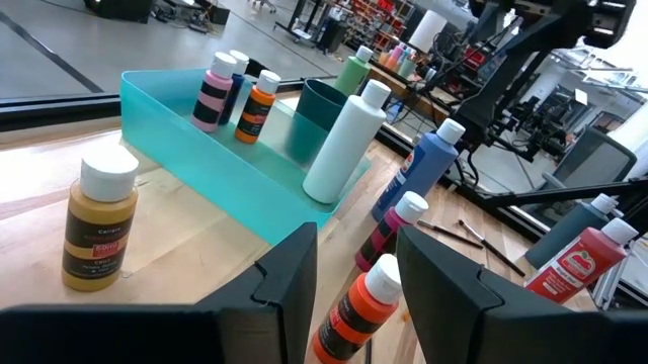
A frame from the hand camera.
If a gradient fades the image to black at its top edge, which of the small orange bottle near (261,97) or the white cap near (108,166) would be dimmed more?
the small orange bottle
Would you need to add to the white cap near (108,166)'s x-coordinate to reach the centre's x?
yes
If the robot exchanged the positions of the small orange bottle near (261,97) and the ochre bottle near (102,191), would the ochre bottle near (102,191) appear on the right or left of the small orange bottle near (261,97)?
right
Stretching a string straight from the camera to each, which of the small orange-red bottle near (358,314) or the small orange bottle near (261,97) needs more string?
the small orange bottle
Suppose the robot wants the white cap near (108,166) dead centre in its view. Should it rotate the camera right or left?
left
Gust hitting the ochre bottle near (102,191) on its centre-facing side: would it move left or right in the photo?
left
